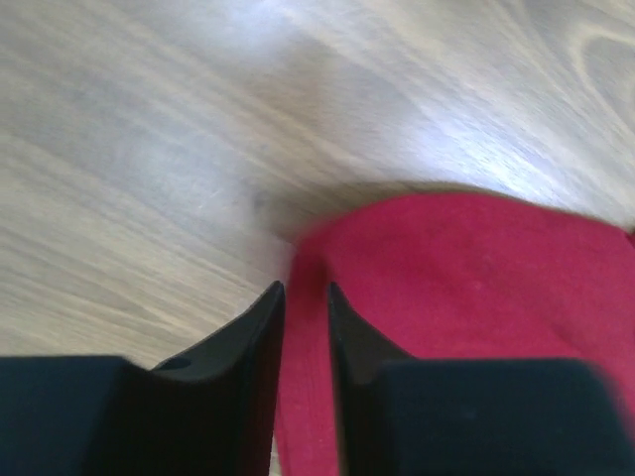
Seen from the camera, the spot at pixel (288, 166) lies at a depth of seventeen centimetres.
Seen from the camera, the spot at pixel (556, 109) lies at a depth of seventeen centimetres.
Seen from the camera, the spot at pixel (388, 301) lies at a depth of twenty centimetres.
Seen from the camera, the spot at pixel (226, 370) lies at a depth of seven centimetres.
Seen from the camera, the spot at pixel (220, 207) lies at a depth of eighteen centimetres.
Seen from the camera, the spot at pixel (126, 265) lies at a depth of nineteen centimetres.
